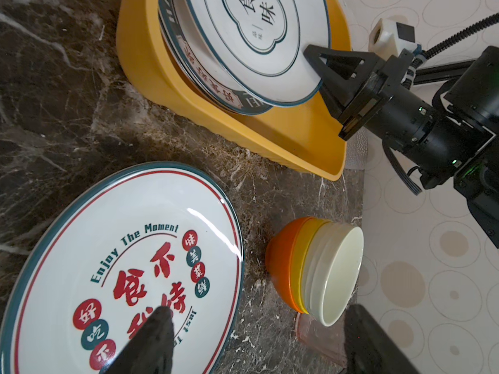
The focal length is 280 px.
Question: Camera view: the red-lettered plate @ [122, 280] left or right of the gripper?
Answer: left

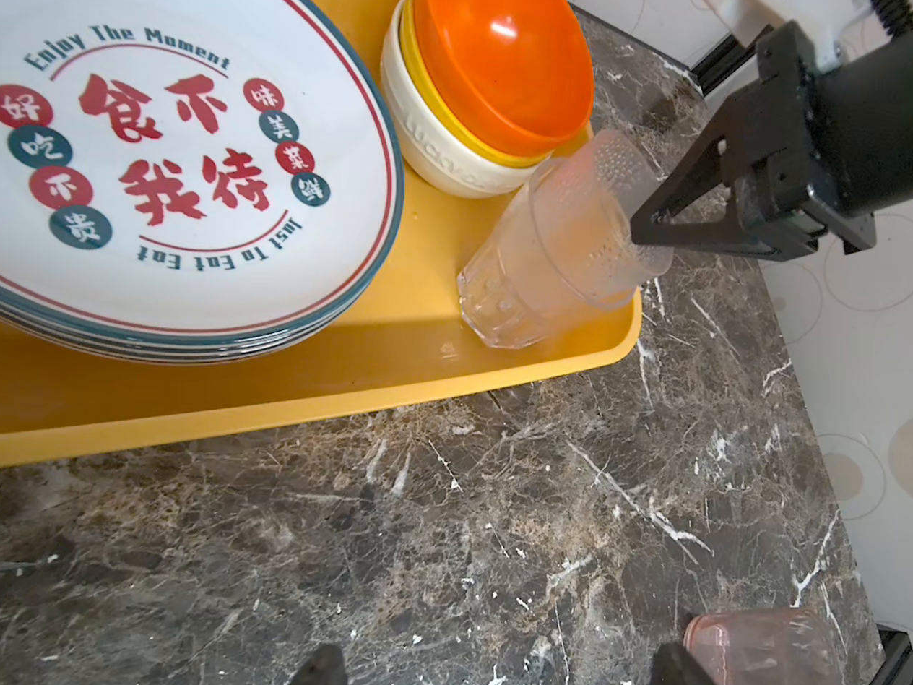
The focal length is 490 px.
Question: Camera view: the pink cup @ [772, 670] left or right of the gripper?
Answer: right

